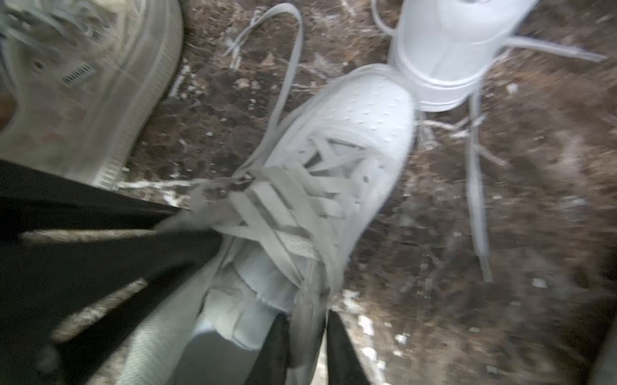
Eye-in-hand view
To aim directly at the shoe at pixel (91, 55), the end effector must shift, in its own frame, up.
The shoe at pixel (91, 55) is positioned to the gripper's left.
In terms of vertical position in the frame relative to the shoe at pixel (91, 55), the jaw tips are further down.
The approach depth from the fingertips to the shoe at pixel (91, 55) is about 14.8 centimeters.
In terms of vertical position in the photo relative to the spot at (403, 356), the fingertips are further up.
